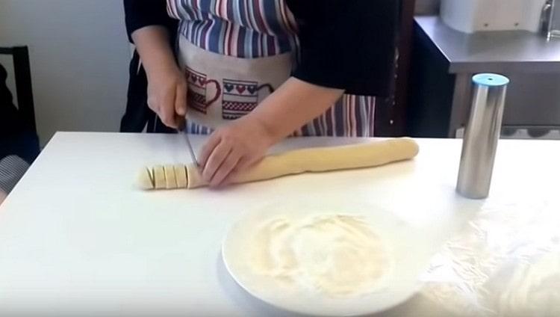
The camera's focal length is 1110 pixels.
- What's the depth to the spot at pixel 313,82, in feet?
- Looks like 6.1 ft.
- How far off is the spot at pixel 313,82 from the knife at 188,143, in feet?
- I get 0.8 ft.
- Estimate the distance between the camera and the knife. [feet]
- Estimated at 6.3 ft.
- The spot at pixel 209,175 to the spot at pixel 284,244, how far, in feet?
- Approximately 0.8 ft.
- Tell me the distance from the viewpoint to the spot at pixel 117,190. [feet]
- That's 5.8 ft.
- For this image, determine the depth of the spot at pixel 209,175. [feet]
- Depth: 5.8 ft.
